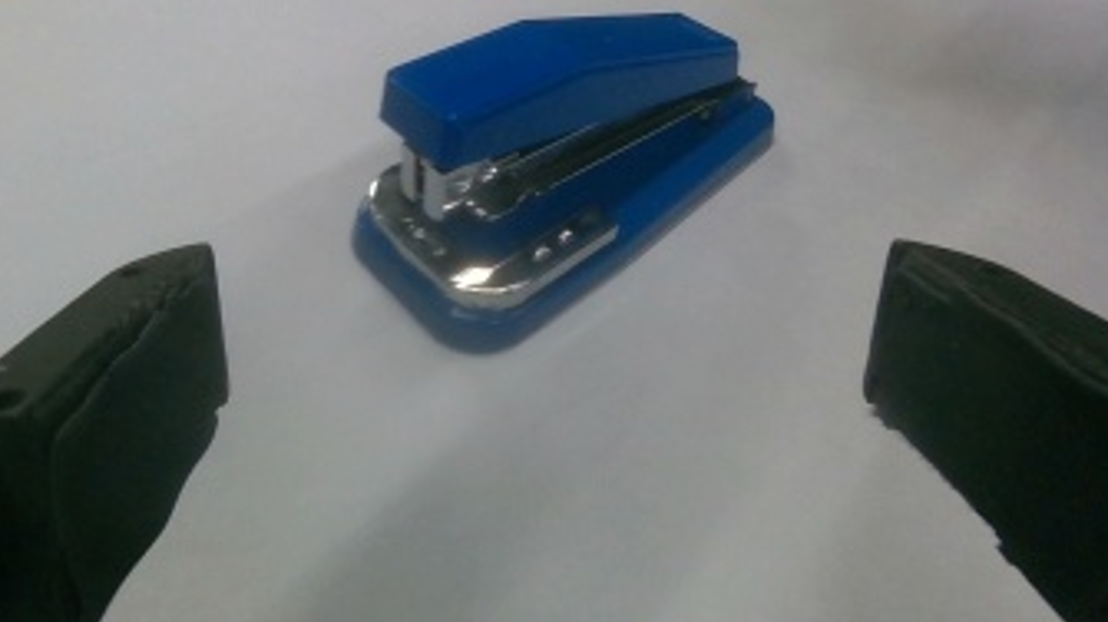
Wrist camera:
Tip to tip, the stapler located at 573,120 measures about one hundred fifteen millimetres.
